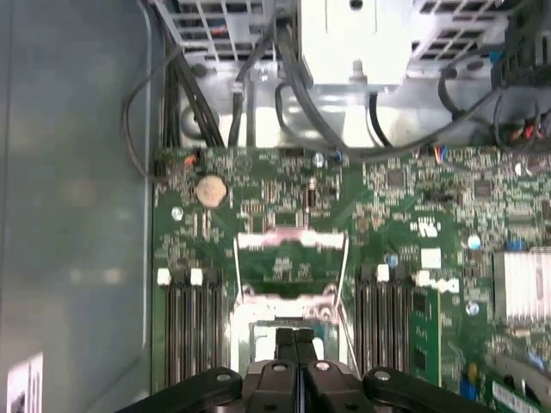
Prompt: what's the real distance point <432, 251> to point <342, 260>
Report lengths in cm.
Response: 6.1cm

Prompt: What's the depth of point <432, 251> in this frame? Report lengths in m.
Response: 0.225m

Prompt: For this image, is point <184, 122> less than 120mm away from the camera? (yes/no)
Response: no

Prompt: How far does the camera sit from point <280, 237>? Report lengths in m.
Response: 0.226m

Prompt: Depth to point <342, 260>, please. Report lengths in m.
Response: 0.222m

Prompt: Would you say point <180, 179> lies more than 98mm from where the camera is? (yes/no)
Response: yes

